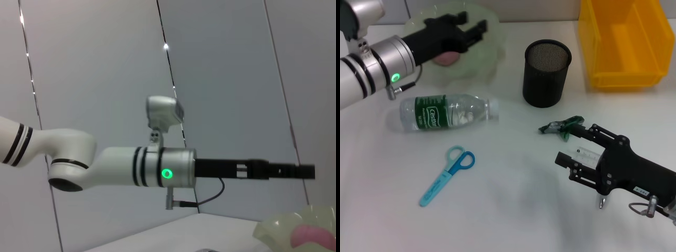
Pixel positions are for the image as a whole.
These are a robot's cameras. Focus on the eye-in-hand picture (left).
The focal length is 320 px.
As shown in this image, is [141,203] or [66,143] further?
[141,203]

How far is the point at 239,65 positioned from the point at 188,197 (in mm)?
439

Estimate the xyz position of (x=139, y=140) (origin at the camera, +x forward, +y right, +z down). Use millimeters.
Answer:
(927, -93, 41)

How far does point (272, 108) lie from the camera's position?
0.682 m

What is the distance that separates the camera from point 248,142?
0.759 meters

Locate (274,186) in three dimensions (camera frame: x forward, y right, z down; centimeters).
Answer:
(70.9, 22.9, 13.4)

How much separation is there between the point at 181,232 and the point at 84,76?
48.9cm

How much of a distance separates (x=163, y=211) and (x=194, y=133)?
245mm

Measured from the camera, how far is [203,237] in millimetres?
727

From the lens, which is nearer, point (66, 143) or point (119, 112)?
point (66, 143)

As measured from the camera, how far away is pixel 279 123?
674 millimetres

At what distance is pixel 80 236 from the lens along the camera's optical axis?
81.8 centimetres

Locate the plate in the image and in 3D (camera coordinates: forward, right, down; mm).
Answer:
(278, 231), at (560, 187, 183)

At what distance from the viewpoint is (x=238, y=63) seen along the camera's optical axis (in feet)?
2.463

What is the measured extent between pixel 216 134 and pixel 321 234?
414 mm

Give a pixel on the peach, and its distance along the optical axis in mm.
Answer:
(310, 235), 487 mm

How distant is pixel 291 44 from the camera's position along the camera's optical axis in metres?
0.624

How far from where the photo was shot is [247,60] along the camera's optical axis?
728 mm

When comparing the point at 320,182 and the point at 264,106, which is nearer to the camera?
the point at 320,182
